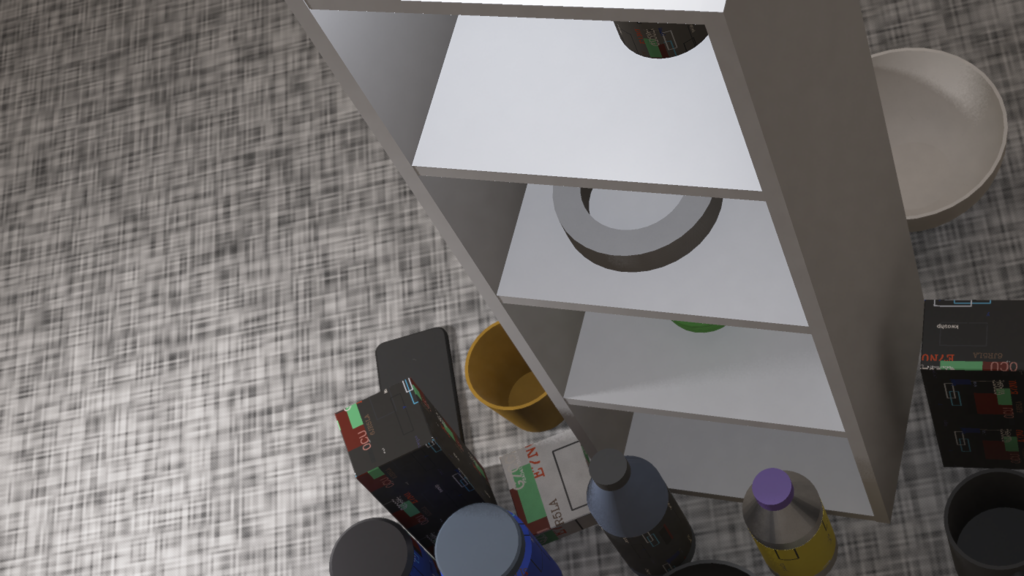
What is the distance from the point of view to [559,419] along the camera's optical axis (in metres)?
1.612

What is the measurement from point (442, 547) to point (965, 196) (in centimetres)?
52.2

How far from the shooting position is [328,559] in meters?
1.624

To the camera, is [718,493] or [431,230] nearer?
[718,493]

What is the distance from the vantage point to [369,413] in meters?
1.452

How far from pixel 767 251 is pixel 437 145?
0.247 metres

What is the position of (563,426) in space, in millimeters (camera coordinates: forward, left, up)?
(1617, -46, -123)

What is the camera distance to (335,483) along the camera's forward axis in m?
1.658

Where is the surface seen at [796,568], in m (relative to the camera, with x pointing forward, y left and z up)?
(1.451, -0.226, -0.223)

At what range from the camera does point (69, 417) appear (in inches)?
70.03

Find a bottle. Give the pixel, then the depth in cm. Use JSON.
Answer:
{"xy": [638, 513], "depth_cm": 141.1}

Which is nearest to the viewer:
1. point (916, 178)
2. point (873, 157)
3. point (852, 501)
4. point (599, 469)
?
point (873, 157)

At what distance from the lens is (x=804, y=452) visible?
152.6 centimetres

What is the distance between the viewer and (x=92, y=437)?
176.0 cm

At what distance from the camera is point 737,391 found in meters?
1.375

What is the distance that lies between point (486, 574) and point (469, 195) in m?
0.364

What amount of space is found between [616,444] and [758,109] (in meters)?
0.631

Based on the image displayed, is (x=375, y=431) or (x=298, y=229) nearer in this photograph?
(x=375, y=431)
